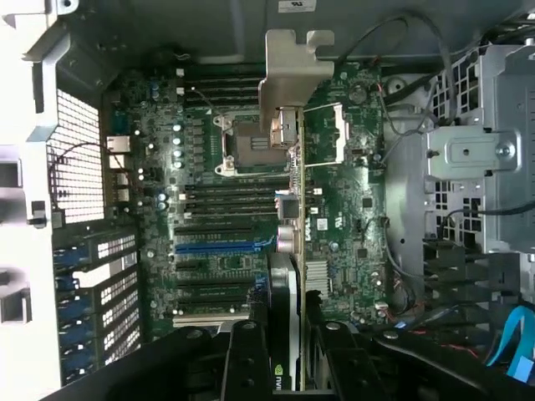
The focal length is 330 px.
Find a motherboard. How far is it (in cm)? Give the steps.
Location: (209, 181)
Opposite edges: (124, 205), (384, 192)
Apparent size = √((384 - 124)² + (205 - 192)²) = 260 px
Physical size ≈ 29.6 cm
Distance = focal length × physical size / apparent size = 330 × 29.6 / 260 = 37.6 cm
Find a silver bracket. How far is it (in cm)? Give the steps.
Location: (460, 152)
Opposite edges: (424, 154), (519, 149)
Apparent size = √((519 - 424)² + (154 - 149)²) = 95 px
Physical size ≈ 8.9 cm
Distance = focal length × physical size / apparent size = 330 × 8.9 / 95 = 30.9 cm
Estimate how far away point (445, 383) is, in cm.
8.2
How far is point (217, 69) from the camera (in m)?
0.371
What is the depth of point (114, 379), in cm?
7.7
